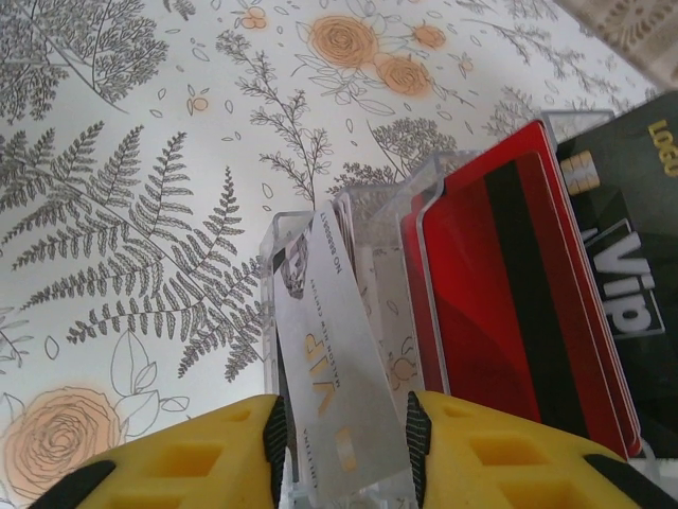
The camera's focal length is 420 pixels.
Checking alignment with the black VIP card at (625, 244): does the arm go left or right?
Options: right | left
right
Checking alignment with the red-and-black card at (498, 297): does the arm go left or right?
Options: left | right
right
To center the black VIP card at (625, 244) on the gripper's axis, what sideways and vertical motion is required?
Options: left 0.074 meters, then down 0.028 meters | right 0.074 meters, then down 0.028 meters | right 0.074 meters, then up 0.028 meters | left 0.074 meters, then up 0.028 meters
right 0.074 meters, then up 0.028 meters
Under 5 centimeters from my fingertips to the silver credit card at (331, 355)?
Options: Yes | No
Yes
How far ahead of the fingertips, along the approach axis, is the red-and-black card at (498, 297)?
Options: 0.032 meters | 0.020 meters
0.032 meters
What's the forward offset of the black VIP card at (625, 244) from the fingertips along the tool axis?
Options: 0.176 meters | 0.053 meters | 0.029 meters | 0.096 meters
0.029 meters
